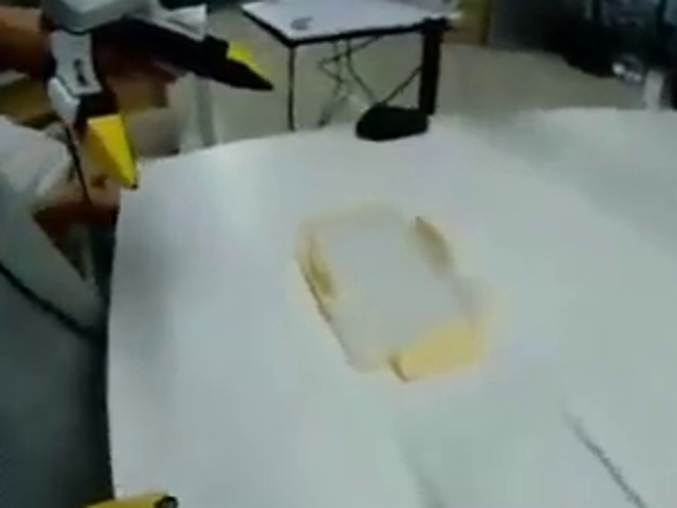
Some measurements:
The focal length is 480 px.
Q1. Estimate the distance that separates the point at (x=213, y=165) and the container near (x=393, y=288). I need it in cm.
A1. 31.2 cm.

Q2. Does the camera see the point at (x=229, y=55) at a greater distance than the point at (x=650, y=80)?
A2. No.

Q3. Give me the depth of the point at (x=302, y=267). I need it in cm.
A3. 40.0 cm.

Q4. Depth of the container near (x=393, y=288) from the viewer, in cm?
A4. 37.3 cm.

